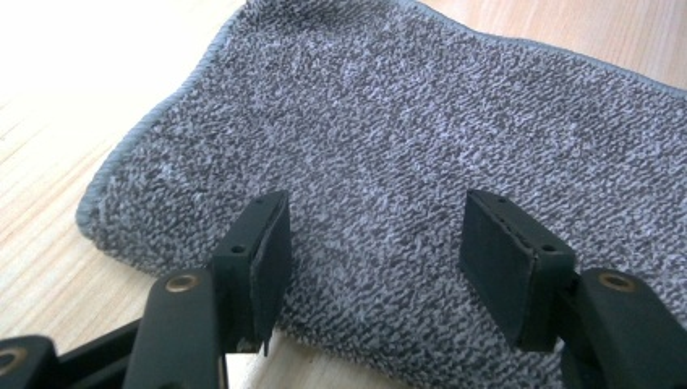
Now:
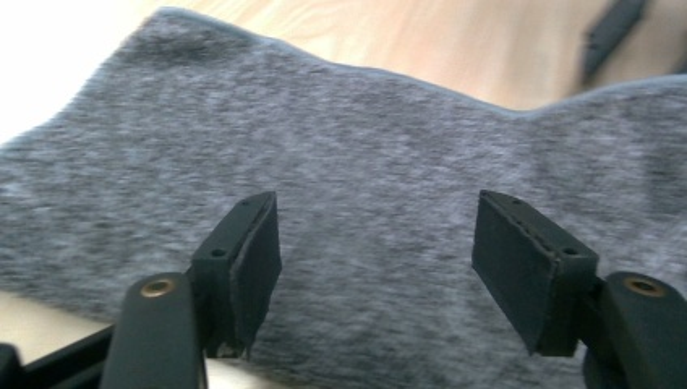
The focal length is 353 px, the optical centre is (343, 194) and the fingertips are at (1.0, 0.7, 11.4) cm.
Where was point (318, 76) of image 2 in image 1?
[466, 48]
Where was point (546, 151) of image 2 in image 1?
out of view
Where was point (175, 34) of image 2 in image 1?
out of view
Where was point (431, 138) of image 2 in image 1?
[606, 128]
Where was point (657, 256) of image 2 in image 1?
out of view
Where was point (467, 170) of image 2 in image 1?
[654, 171]
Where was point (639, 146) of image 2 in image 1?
out of view
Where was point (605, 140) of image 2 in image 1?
out of view
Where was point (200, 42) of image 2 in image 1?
[333, 4]
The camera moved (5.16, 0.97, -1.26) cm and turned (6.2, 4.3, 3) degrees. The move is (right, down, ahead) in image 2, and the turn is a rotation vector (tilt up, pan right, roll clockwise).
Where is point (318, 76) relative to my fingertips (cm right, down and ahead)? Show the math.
In image 1: (466, 48)
Lens distortion: small
Corrected for the turn = (466, 48) rotated by (-6.2, -4.3, -3) degrees = (427, 88)
Parallax in x = 427 − 318 = 109 px
Pixels from centre = 427 − 343 = 84 px
Depth = (focal length × move right − pixels from centre × move ahead) / parallax = (353 × 5.16 − 84 × (-1.26)) / 109 = (1821.48 − (-105.84)) / 109 = 1927.32 / 109 = 17.7 cm
Right of the camera = (x − centre x) × depth / focal length = (318 − 343) × 17.7 / 353 = -1.3 cm
Down from the camera = (y − centre y) × depth / focal length = (76 − 194) × 17.7 / 353 = -5.9 cm
Offset = (right, down, depth) − fingertips = (-1.3, -5.9, 17.7) − (1.0, 0.7, 11.4) = (-2.3, -6.6, 6.3) cm
Between the fingers? no
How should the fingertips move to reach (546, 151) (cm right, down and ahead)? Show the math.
In image 1: out of view, so can't triangulate
Depth ≈ 15.1 cm
Right of the camera = (x − centre x) × depth / focal length = (546 − 343) × 15.1 / 353 = 8.7 cm
Down from the camera = (y − centre y) × depth / focal length = (151 − 194) × 15.1 / 353 = -1.8 cm
Offset = (right, down, depth) − fingertips = (8.7, -1.8, 15.1) − (1.0, 0.7, 11.4) = (7.7, -2.5, 3.7) cm
Between the fingers? no
